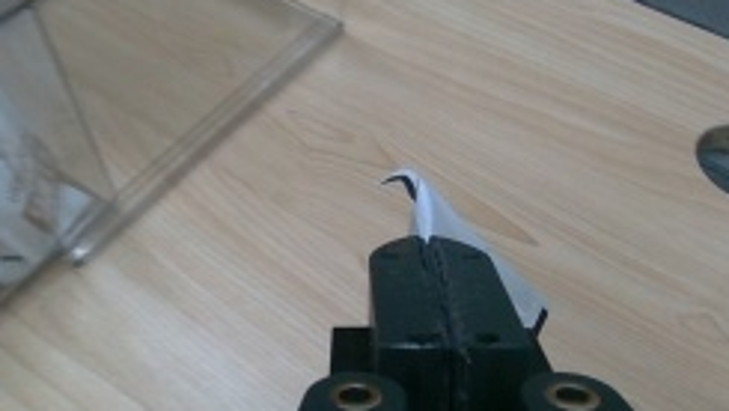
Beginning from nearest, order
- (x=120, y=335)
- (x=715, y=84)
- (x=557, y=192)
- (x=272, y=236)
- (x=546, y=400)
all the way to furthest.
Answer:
(x=546, y=400)
(x=120, y=335)
(x=272, y=236)
(x=557, y=192)
(x=715, y=84)

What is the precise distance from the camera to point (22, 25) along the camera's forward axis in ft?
0.625

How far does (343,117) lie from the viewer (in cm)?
31.6

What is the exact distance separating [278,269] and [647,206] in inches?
6.51

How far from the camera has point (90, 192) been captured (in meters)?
0.257

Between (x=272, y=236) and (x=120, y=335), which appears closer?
(x=120, y=335)

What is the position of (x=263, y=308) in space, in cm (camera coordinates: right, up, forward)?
(-4.0, -4.1, 25.1)

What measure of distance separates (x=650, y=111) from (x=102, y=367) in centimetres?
27.7

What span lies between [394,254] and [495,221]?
173mm

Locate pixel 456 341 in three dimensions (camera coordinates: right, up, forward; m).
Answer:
(0.012, -0.018, 0.082)

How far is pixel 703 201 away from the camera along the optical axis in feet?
0.955

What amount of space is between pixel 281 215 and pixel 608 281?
13.9 centimetres

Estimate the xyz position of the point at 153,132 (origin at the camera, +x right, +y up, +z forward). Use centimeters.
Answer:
(-9.9, 3.4, 30.5)

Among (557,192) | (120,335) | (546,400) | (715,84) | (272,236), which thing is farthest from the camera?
(715,84)

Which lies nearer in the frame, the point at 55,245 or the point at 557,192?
the point at 55,245

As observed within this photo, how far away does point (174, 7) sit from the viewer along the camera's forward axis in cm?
36.1

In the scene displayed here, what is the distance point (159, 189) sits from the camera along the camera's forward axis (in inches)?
11.19

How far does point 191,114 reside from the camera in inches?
12.29

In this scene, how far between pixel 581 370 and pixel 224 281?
14.3 centimetres

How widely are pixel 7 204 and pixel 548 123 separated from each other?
237mm

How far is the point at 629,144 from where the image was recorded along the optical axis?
311mm

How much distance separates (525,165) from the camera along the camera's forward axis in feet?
0.988

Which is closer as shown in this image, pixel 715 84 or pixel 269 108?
pixel 269 108
